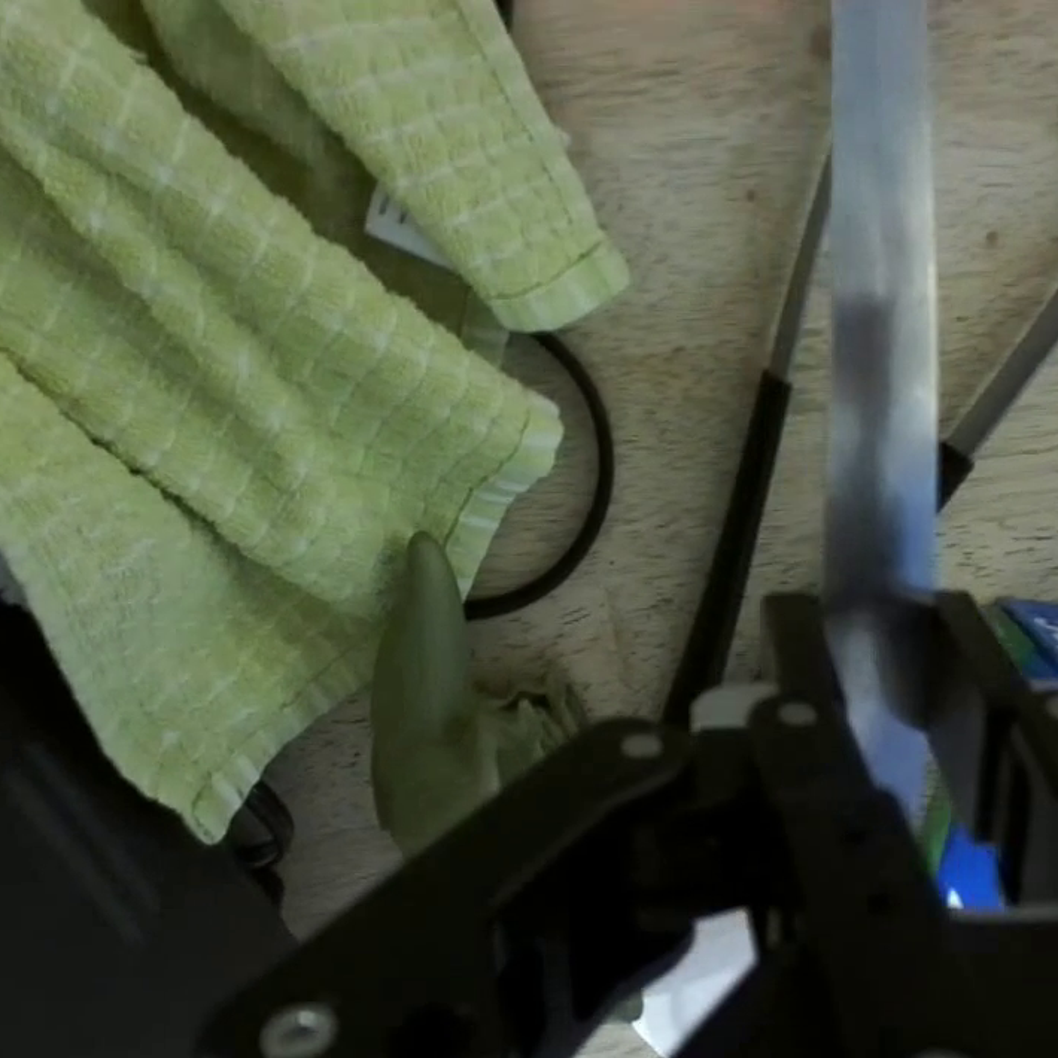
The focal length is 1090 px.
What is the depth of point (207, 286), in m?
0.223
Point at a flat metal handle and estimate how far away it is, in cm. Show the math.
Location: (884, 297)
Opposite edges: (831, 416), (937, 416)
Size in pixels = 937 - 831 = 106 px
True size ~ 1.6 cm
Depth = focal length * true size / size in pixels = 1090 * 1.6 / 106 = 16.5 cm
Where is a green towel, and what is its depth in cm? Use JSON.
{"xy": [204, 374], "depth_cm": 23.5}
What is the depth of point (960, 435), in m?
0.304
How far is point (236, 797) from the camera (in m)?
0.275
